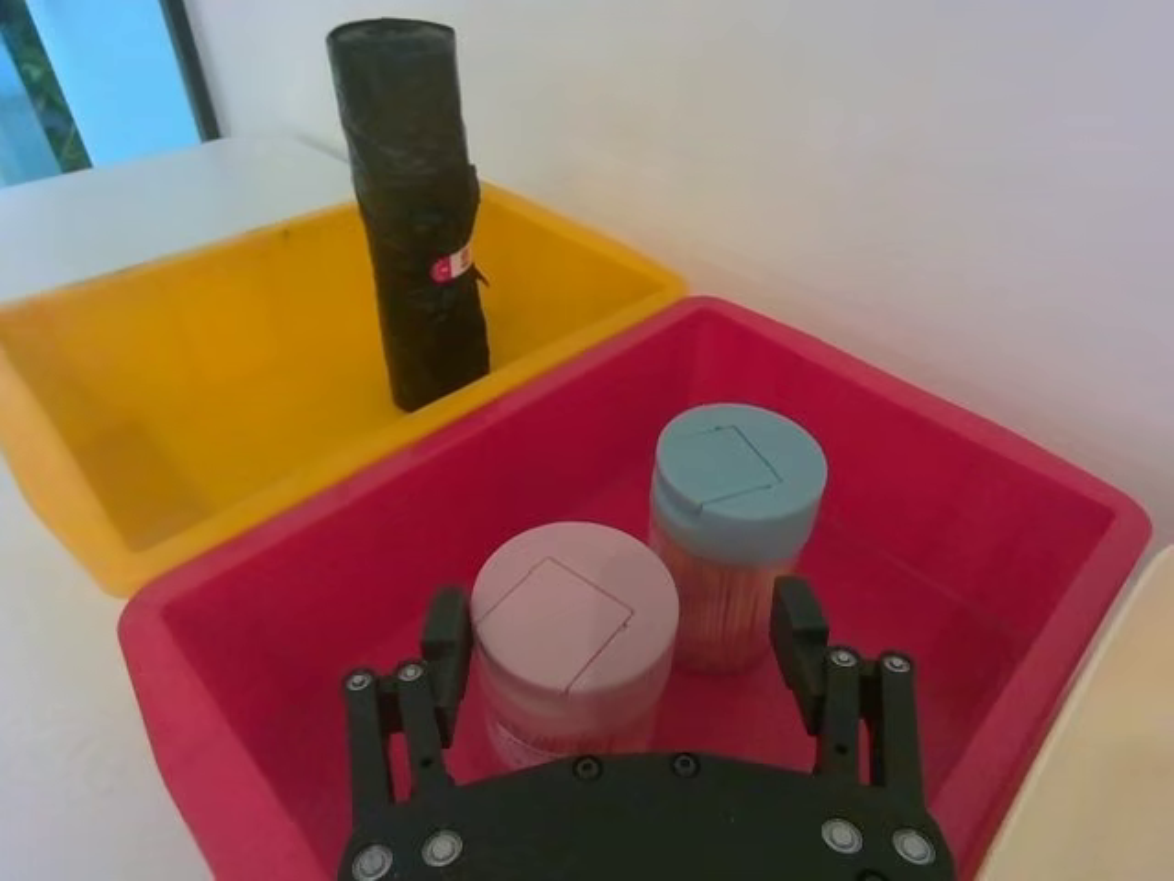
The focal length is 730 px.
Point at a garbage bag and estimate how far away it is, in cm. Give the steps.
Position in the image: (417, 204)
Edge pixels: (363, 220), (479, 200)
Size in pixels = √((479 − 363)² + (220 − 200)²) = 118 px
True size ≈ 4.7 cm
Depth = focal length × true size / size in pixels = 730 × 4.7 / 118 = 29.1 cm
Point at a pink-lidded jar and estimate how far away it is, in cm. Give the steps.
Position in the image: (575, 595)
Edge pixels: (478, 654), (677, 623)
Size in pixels = √((677 − 478)² + (654 − 623)²) = 201 px
True size ≈ 4.5 cm
Depth = focal length × true size / size in pixels = 730 × 4.5 / 201 = 16.3 cm
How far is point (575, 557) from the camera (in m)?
0.175
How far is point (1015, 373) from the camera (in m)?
0.299
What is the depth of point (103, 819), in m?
0.211
